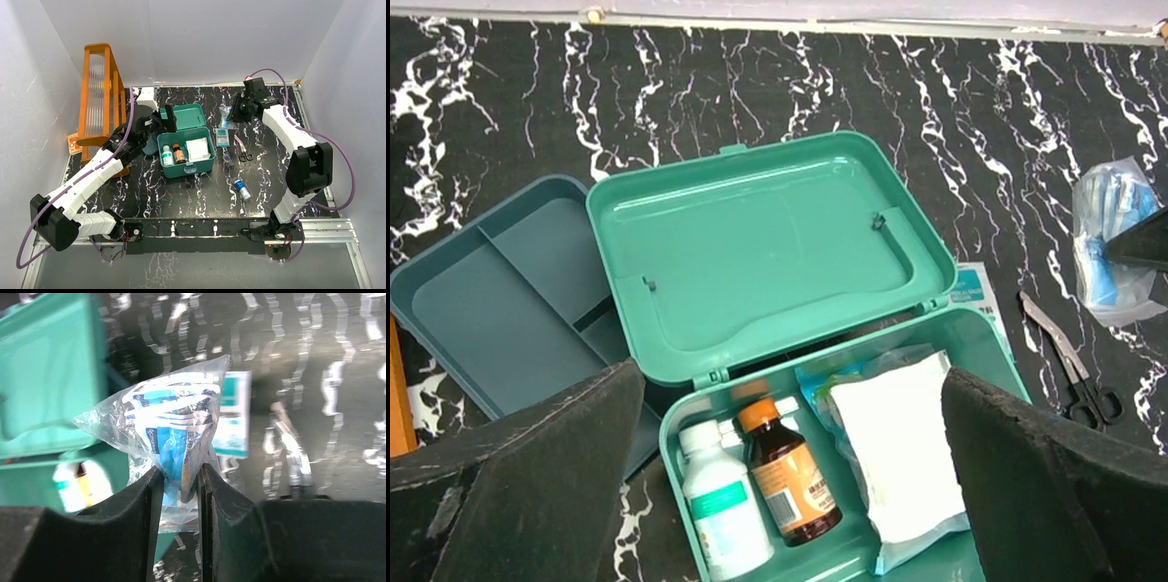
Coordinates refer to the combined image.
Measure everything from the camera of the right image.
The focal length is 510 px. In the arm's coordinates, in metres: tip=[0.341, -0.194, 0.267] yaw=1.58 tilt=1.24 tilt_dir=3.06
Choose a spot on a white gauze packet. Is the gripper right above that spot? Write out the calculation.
White gauze packet: pixel (901, 453)
Where the gripper would land: (719, 448)
Gap right in the image ≈ 0.124 m
Gap up in the image ≈ -0.002 m
Image right, in the arm's axes = (cos(yaw), sin(yaw)) = (cos(1.58), sin(1.58)) = (-0.009, 1.000)
Image up, in the arm's axes = (-sin(yaw), cos(yaw)) = (-1.000, -0.009)
Move = gap right × image right + gap up × image up = 0.124 × (-0.009, 1.000) + (-0.002) × (-1.000, -0.009) = (0.001, 0.124) m
Target = tip + move = (0.341, -0.194) + (0.001, 0.124) = (0.342, -0.070) m
Distance to move = √(0.001² + 0.124²) = 0.124 m
Lined up (within 0.02 m)? 0.124 ≥ 0.02, so no
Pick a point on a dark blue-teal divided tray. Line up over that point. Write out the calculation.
Dark blue-teal divided tray: pixel (494, 298)
Where the gripper would land: (719, 448)
Gap right in the image ≈ -0.170 m
Gap up in the image ≈ 0.107 m
Image right, in the arm's axes = (cos(yaw), sin(yaw)) = (cos(1.58), sin(1.58)) = (-0.009, 1.000)
Image up, in the arm's axes = (-sin(yaw), cos(yaw)) = (-1.000, -0.009)
Move = gap right × image right + gap up × image up = -0.170 × (-0.009, 1.000) + 0.107 × (-1.000, -0.009) = (-0.105, -0.171) m
Target = tip + move = (0.341, -0.194) + (-0.105, -0.171) = (0.236, -0.365) m
Distance to move = √((-0.105)² + (-0.171)²) = 0.201 m
Lined up before moving (within 0.02 m)? 0.201 ≥ 0.02, so no
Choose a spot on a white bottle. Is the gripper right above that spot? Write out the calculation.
White bottle: pixel (720, 498)
Where the gripper would land: (719, 448)
Gap right in the image ≈ 0.003 m
Gap up in the image ≈ -0.033 m
Image right, in the arm's axes = (cos(yaw), sin(yaw)) = (cos(1.58), sin(1.58)) = (-0.009, 1.000)
Image up, in the arm's axes = (-sin(yaw), cos(yaw)) = (-1.000, -0.009)
Move = gap right × image right + gap up × image up = 0.003 × (-0.009, 1.000) + (-0.033) × (-1.000, -0.009) = (0.033, 0.003) m
Target = tip + move = (0.341, -0.194) + (0.033, 0.003) = (0.374, -0.191) m
Distance to move = √(0.033² + 0.003²) = 0.033 m
Lined up (within 0.02 m)? 0.033 ≥ 0.02, so no
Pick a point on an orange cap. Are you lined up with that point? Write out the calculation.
Orange cap: pixel (758, 414)
Where the gripper would land: (719, 448)
Gap right in the image ≈ 0.026 m
Gap up in the image ≈ 0.024 m
Image right, in the arm's axes = (cos(yaw), sin(yaw)) = (cos(1.58), sin(1.58)) = (-0.009, 1.000)
Image up, in the arm's axes = (-sin(yaw), cos(yaw)) = (-1.000, -0.009)
Move = gap right × image right + gap up × image up = 0.026 × (-0.009, 1.000) + 0.024 × (-1.000, -0.009) = (-0.024, 0.026) m
Target = tip + move = (0.341, -0.194) + (-0.024, 0.026) = (0.317, -0.168) m
Distance to move = √((-0.024)² + 0.026²) = 0.035 m
Lined up (within 0.02 m)? 0.035 ≥ 0.02, so no
